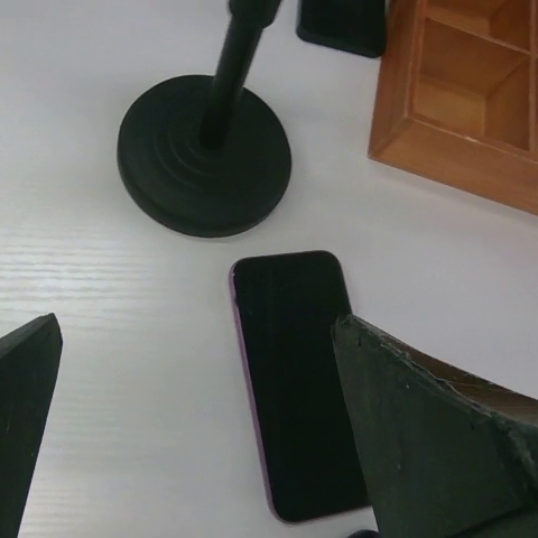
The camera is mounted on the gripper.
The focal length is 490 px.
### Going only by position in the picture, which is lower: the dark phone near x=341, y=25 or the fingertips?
The fingertips.

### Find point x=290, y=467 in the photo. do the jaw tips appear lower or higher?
Higher.

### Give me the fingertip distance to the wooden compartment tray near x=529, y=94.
31.2 centimetres.

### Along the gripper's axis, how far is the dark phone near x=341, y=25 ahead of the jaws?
29.5 centimetres.

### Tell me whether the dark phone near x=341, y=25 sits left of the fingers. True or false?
False.

